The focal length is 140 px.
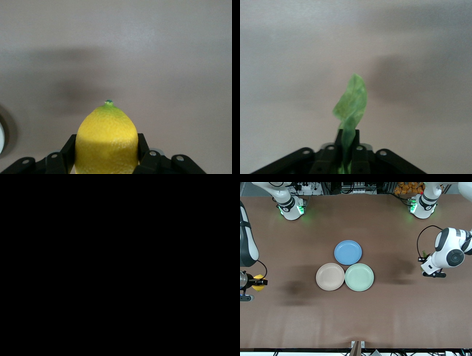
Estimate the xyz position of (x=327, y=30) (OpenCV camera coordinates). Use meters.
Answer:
(-0.046, -0.089, 0.213)

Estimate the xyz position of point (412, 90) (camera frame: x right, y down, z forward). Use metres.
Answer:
(0.102, 0.004, 0.256)

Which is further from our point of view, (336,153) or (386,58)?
(386,58)

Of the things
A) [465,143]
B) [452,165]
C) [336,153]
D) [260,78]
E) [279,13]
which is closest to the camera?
[336,153]

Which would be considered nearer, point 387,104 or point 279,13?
point 279,13

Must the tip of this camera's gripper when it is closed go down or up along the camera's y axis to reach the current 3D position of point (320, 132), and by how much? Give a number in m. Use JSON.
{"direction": "down", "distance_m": 0.036}

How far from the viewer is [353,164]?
3.58 inches

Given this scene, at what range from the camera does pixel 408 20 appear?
202 millimetres

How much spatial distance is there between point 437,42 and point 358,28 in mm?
123

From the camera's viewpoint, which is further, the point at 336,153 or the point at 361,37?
the point at 361,37

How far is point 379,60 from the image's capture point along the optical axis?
0.232 metres

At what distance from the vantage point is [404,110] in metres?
0.278

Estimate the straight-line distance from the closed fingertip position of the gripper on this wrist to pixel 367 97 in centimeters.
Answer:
11.5

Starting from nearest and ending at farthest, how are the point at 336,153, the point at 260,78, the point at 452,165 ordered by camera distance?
the point at 336,153 → the point at 260,78 → the point at 452,165

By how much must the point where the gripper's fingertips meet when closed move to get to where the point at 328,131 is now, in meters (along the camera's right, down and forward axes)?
(-0.054, 0.034, 0.150)

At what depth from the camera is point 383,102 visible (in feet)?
0.886

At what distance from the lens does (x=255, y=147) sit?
0.353 meters

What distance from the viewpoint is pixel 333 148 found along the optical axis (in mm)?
118

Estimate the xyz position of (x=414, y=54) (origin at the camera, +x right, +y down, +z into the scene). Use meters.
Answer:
(0.092, -0.054, 0.225)

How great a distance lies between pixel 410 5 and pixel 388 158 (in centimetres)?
19.6

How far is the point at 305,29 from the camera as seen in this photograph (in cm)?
21.4

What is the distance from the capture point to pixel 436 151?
1.078 ft

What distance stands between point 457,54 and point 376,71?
0.423 feet

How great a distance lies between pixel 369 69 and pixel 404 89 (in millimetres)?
74

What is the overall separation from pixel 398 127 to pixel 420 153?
3.97 inches

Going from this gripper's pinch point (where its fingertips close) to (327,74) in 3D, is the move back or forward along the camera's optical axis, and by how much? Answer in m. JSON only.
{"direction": "forward", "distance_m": 0.083}

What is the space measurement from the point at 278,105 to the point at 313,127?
0.085 m
